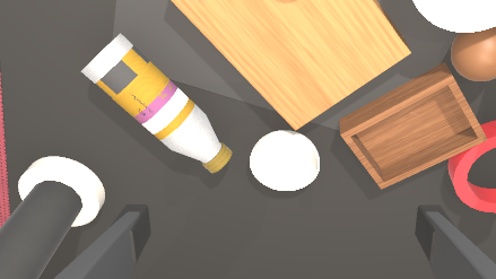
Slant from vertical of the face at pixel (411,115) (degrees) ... 90 degrees
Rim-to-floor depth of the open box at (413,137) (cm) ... 2.1 cm
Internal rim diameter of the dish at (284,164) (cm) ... 6.8 cm
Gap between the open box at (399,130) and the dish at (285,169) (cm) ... 3.2 cm
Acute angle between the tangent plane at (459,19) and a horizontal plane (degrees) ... 87 degrees
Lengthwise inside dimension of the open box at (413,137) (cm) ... 9.8 cm
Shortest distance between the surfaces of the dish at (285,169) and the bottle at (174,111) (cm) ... 1.9 cm
